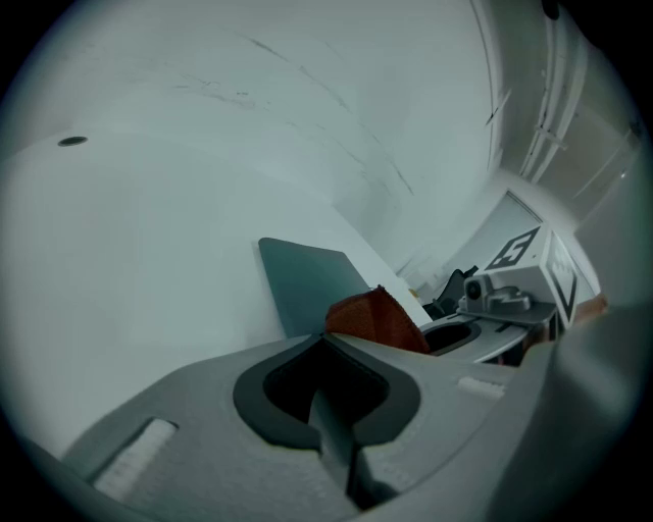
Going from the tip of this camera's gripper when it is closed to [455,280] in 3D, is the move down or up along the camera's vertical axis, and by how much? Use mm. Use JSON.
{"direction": "down", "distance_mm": 169}

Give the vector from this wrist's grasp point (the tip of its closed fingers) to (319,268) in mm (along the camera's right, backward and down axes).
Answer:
(-16, -87, -41)

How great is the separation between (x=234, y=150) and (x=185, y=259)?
0.383m

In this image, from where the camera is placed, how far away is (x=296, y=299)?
14.1 centimetres

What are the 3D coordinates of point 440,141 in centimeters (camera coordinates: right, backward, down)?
(63.4, -61.0, -65.5)

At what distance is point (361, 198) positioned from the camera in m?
0.683

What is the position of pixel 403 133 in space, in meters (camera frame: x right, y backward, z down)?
(0.330, -0.506, -0.538)

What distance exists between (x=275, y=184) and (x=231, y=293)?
1.210 ft

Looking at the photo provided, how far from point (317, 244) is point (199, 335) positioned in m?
0.217

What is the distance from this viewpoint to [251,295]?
0.408 feet

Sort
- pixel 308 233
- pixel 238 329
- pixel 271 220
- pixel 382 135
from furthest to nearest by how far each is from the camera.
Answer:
pixel 382 135, pixel 308 233, pixel 271 220, pixel 238 329

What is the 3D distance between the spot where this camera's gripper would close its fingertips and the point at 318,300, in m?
0.050

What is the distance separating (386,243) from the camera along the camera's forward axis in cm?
112.8

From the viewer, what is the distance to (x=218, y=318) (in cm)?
9.4

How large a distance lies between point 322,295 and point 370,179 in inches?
25.10

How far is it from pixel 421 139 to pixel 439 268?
1.965 meters

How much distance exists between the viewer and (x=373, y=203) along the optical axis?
745 millimetres

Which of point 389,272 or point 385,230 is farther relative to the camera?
point 385,230

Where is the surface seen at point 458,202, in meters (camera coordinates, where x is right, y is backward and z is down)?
(1.456, -1.327, -0.623)

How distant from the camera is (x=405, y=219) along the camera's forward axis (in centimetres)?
102.4

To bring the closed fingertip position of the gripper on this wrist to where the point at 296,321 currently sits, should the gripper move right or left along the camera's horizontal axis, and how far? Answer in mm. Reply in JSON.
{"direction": "left", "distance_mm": 33}

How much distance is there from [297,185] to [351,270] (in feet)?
1.303

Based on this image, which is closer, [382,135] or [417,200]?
[382,135]

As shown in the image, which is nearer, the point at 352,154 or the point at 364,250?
the point at 364,250

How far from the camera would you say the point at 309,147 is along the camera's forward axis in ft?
1.368

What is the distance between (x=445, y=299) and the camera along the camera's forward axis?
4.259 feet

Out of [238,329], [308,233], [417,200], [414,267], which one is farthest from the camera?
[414,267]
